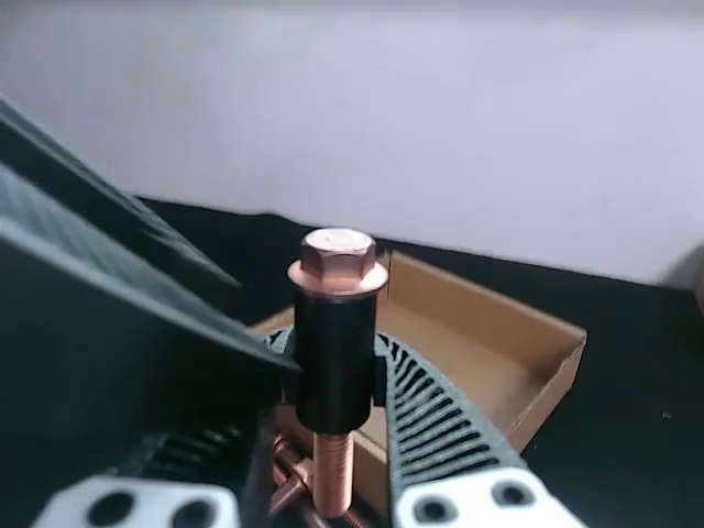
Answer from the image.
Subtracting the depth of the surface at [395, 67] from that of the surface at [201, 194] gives 159 mm.
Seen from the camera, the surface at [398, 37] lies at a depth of 426 mm.
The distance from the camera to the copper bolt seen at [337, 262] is 109 mm.
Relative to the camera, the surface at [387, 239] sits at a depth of 530 mm.
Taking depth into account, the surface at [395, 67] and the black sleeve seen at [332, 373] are 377 mm apart.
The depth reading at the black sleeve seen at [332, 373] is 118 mm.
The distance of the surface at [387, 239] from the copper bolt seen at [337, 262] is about 423 mm.
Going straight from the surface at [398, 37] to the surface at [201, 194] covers 299 mm.
